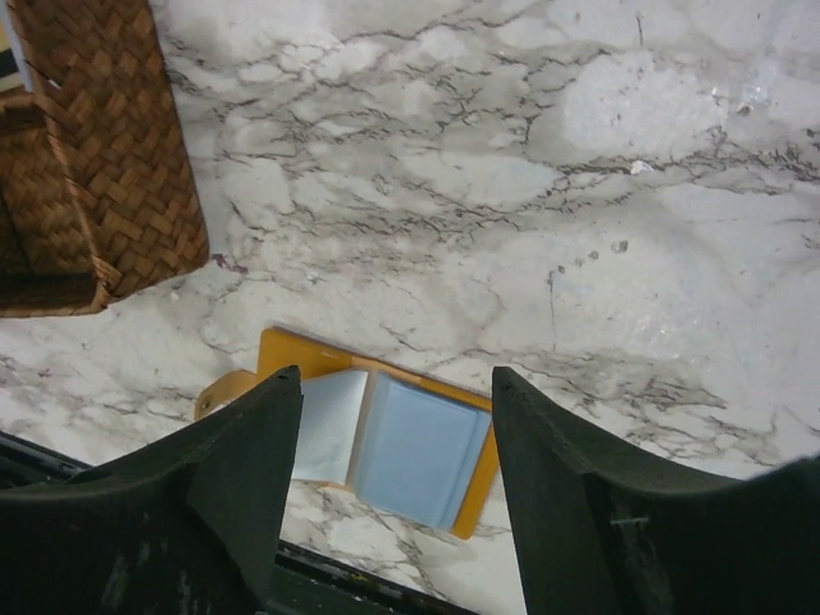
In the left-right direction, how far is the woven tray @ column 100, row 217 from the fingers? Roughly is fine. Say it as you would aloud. one hundred thirty-nine millimetres left
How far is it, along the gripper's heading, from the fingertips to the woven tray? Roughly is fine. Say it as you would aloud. one hundred one millimetres
